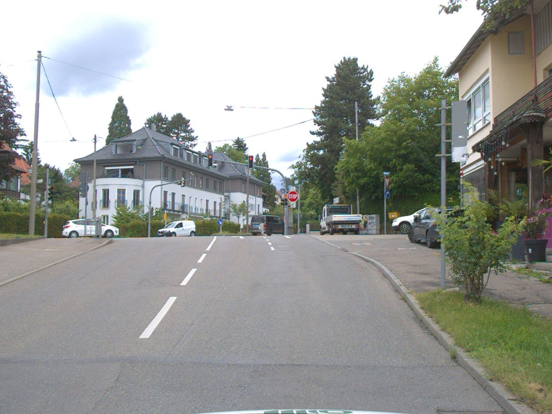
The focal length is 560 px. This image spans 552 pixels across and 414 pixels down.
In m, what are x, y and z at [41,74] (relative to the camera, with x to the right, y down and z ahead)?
(-13.47, -7.23, 31.98)

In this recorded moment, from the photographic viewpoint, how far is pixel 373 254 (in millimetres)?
18486

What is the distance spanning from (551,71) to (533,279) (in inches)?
399

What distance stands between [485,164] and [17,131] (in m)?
21.0

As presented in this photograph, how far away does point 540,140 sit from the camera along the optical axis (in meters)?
18.1

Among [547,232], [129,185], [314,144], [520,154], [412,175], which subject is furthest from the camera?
[129,185]

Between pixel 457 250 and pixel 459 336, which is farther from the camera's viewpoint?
pixel 457 250

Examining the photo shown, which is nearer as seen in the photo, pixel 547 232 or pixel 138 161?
pixel 547 232

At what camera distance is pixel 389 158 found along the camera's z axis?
3906 cm

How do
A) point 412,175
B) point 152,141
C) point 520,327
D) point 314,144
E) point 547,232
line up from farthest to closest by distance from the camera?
point 152,141 > point 314,144 > point 412,175 > point 547,232 > point 520,327

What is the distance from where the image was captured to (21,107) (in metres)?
24.8

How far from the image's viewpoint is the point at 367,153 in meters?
39.5

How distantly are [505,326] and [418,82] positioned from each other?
35617 millimetres

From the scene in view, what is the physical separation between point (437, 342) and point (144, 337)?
11.5 ft

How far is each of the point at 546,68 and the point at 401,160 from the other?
61.5 ft

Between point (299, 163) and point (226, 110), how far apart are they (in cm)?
2410

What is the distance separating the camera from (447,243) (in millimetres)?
8165

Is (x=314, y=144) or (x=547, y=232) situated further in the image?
(x=314, y=144)

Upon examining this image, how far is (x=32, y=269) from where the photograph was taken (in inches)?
576

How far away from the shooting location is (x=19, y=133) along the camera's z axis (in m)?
26.3

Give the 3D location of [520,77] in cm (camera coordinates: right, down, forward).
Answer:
(874, -443, 1984)

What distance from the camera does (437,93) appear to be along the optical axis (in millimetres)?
40009

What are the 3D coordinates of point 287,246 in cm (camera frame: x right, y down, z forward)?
(47, 154, 2302)
